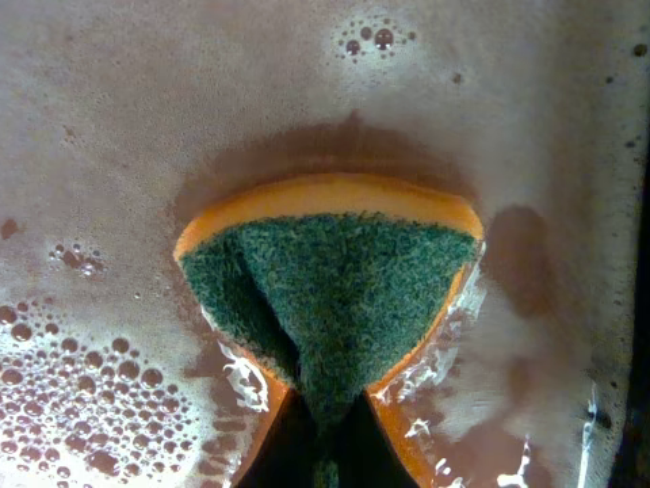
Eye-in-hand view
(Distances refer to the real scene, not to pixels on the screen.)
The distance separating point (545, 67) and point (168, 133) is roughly 8.2 centimetres.
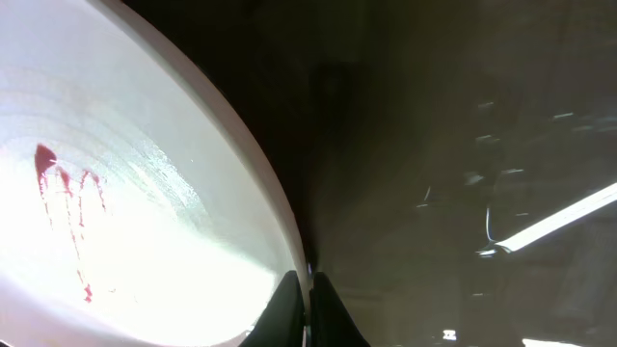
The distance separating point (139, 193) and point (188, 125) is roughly 3.7 centimetres.
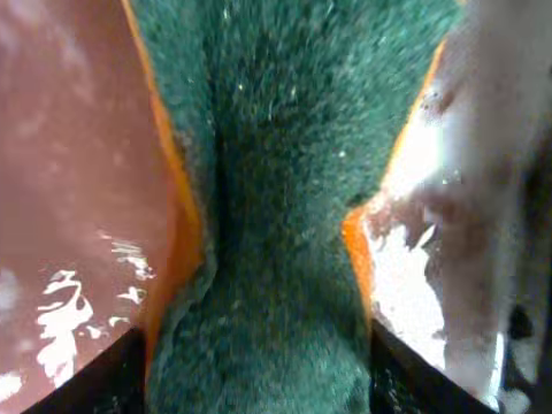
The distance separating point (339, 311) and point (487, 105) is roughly 5.8 centimetres.
